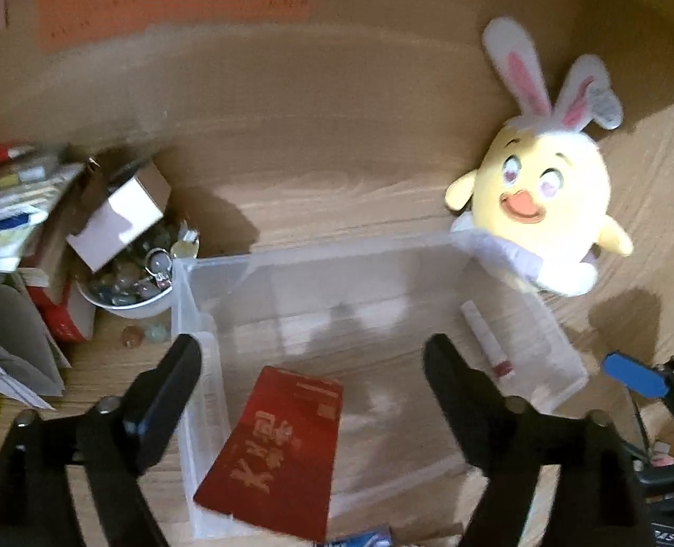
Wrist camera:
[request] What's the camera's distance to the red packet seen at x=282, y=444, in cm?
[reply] Around 14.8 cm.
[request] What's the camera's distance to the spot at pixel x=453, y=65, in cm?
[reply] Around 24.9 cm.
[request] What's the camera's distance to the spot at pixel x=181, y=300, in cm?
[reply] Around 17.6 cm.
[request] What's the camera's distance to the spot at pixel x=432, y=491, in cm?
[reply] Around 18.8 cm.
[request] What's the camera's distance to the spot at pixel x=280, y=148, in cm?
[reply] Around 26.4 cm.
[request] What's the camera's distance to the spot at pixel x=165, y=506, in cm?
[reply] Around 15.2 cm.
